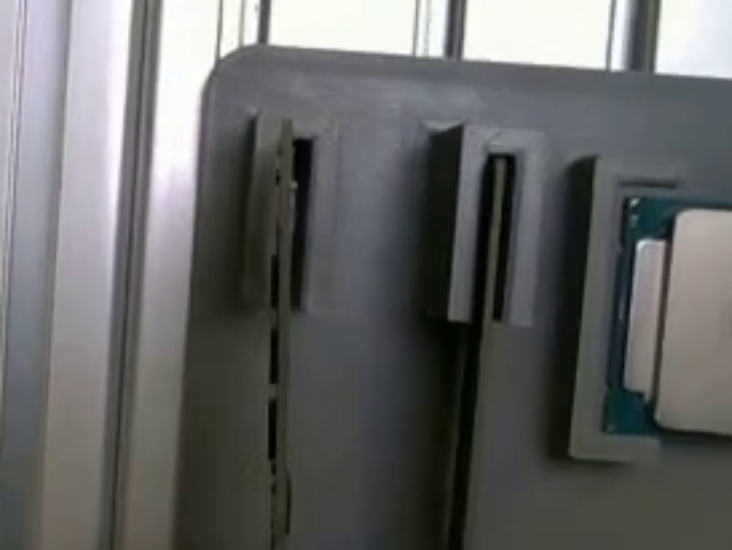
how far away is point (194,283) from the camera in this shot 8.2 in
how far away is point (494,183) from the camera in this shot 7.4 in
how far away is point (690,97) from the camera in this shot 8.7 in
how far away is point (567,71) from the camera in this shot 8.5 in
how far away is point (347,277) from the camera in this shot 8.3 in
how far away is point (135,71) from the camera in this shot 8.3 in
